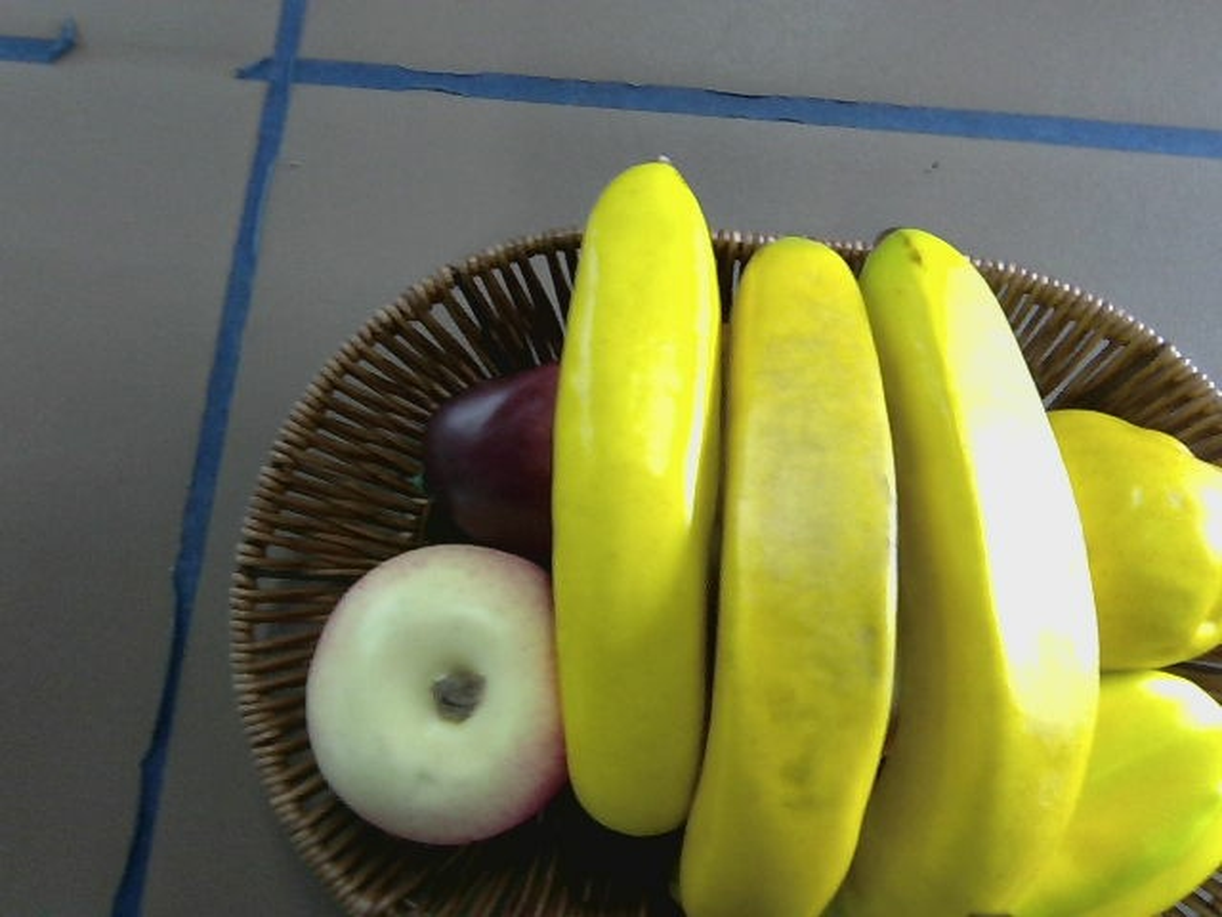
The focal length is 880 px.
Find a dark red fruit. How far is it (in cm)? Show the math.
Location: (489, 434)
Edges: (486, 543), (491, 381)
Span in the image = √((491 − 486)² + (543 − 381)²) = 162 px
Real span ≈ 4.7 cm
Depth = focal length × real span / span in the image = 880 × 4.7 / 162 = 25.5 cm
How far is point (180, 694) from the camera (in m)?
0.310
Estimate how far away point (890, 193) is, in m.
0.311
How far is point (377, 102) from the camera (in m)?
0.329
